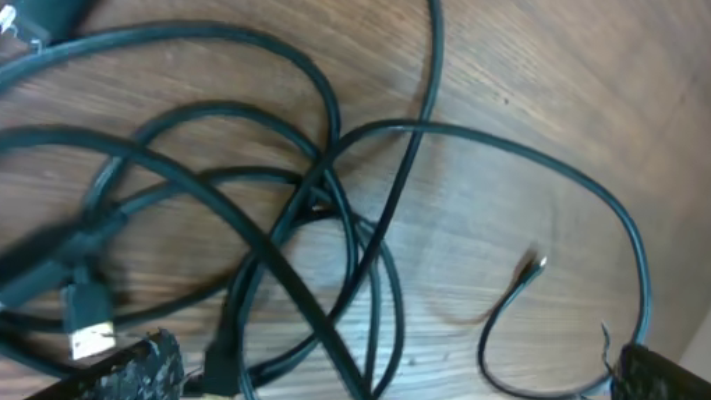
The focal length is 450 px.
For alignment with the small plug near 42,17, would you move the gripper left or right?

Left

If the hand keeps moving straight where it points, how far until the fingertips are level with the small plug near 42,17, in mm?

69 mm

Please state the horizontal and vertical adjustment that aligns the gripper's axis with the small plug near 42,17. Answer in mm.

Left 104 mm, up 63 mm

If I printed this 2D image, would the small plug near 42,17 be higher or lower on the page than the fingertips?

Higher

